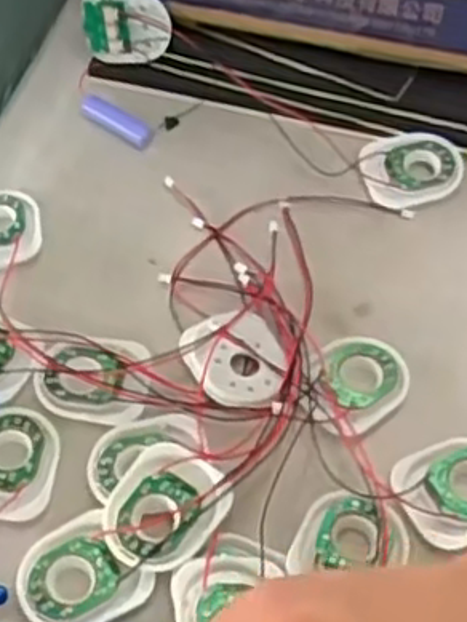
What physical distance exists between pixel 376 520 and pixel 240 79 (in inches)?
11.76

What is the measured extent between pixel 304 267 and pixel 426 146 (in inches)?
4.62

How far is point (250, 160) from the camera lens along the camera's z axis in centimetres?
58.1

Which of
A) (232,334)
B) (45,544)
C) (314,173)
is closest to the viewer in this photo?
(45,544)

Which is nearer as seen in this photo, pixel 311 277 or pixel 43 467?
pixel 43 467

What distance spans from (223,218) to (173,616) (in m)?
0.241

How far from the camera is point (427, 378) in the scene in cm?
50.4

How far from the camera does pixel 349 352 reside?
0.496m

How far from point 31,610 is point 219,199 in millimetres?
264

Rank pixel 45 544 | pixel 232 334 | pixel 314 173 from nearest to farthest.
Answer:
pixel 45 544, pixel 232 334, pixel 314 173

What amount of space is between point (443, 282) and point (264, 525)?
180 millimetres

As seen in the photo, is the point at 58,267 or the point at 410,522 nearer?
the point at 410,522

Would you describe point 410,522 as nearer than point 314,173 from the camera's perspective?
Yes

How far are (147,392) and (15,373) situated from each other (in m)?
0.067

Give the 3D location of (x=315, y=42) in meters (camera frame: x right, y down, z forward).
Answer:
(0.050, -0.164, 0.584)

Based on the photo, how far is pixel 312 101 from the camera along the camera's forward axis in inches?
23.67

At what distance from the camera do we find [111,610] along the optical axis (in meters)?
0.408

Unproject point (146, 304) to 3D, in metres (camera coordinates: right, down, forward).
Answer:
(-0.048, -0.004, 0.522)

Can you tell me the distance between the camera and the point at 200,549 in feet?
1.394

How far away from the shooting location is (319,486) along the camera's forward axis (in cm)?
45.1

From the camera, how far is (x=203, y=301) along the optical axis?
514mm

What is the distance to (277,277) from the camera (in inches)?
20.64

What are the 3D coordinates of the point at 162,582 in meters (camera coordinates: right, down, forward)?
(-0.031, 0.118, 0.414)
